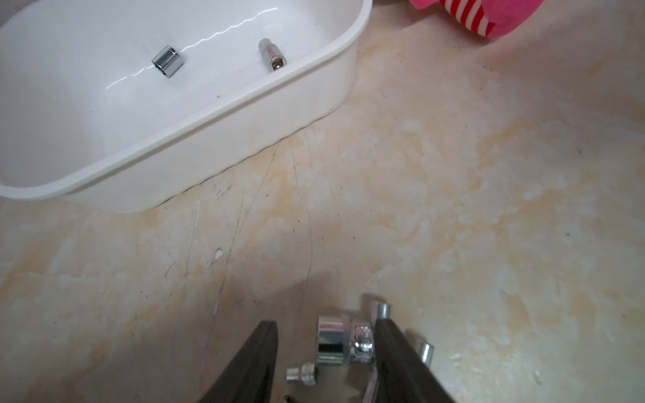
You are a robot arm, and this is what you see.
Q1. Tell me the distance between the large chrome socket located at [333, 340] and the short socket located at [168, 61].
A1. 25.5 cm

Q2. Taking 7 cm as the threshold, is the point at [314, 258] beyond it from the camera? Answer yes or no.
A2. yes

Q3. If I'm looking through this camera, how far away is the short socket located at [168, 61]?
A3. 21.4 cm

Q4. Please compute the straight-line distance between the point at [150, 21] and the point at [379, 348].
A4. 28.7 cm

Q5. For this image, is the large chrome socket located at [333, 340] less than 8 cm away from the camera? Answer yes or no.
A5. no

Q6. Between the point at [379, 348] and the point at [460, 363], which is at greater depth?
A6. the point at [460, 363]

